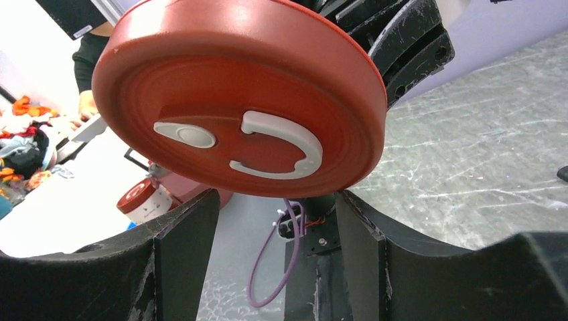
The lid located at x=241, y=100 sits 0.067m from the gripper's fingertips.
